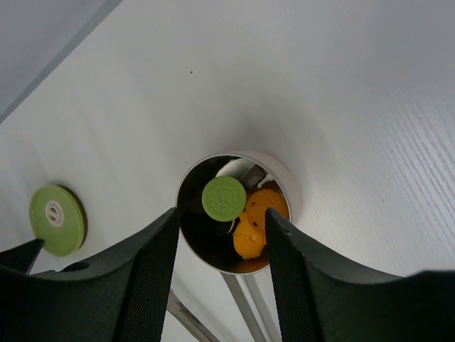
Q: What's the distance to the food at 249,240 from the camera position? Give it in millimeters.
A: Approximately 275 millimeters
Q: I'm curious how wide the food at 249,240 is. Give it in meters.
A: Approximately 0.033 meters
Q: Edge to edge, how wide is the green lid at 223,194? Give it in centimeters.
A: Approximately 4.3 centimeters
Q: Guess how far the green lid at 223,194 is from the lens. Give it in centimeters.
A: Approximately 27.5 centimeters
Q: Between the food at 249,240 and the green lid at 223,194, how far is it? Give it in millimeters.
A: Approximately 52 millimeters
